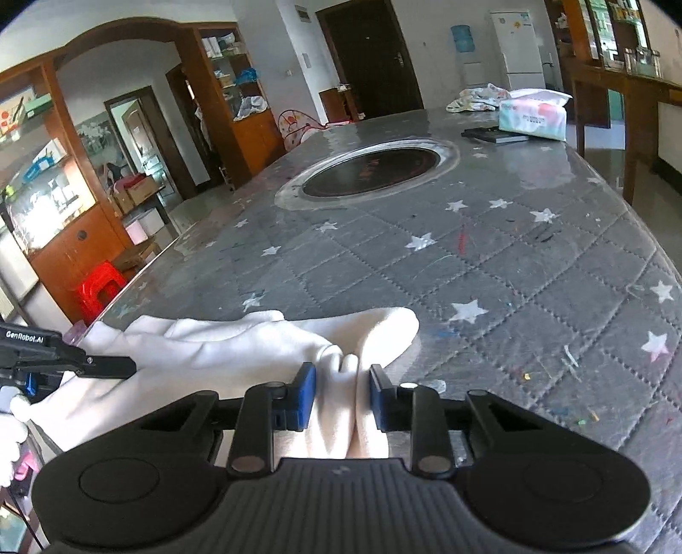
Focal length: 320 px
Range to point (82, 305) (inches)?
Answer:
55.2
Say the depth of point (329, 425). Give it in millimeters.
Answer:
121
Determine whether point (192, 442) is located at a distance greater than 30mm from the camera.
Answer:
yep
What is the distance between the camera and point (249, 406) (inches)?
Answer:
3.0
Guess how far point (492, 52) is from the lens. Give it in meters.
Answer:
2.778
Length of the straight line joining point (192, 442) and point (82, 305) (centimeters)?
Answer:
201.8
